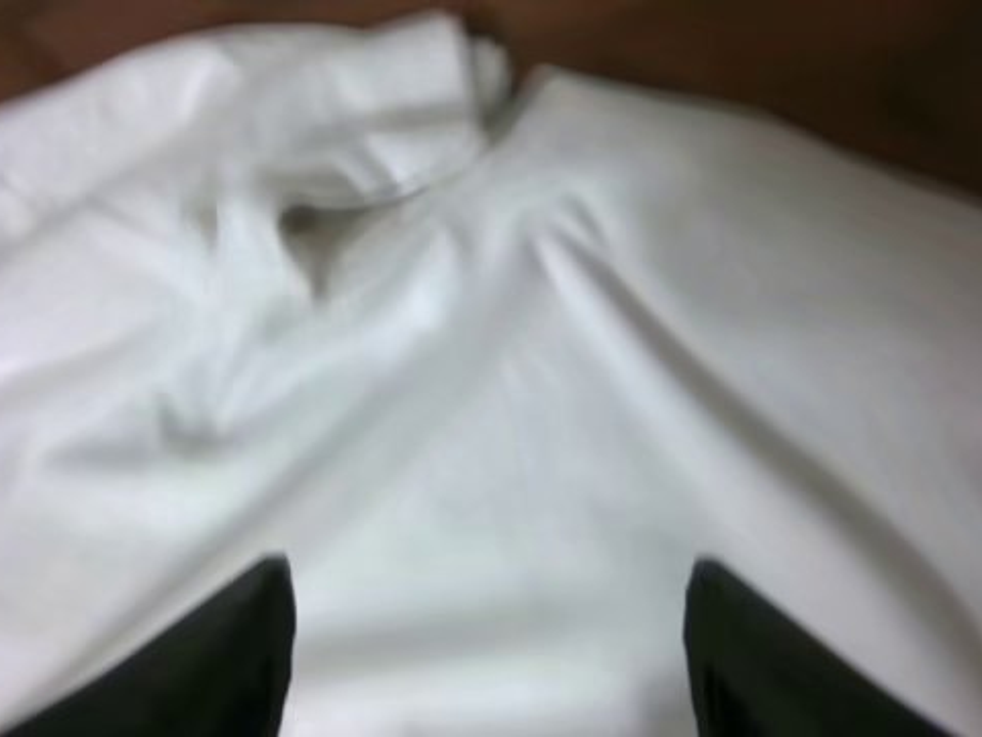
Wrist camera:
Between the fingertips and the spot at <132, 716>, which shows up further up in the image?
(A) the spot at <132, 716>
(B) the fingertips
B
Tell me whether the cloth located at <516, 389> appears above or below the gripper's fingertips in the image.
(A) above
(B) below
A
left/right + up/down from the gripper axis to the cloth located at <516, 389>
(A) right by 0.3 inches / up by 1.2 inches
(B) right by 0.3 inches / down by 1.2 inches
B
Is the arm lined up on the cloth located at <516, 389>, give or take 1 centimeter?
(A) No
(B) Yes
A
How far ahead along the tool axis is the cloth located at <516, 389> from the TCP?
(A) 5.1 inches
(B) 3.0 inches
A
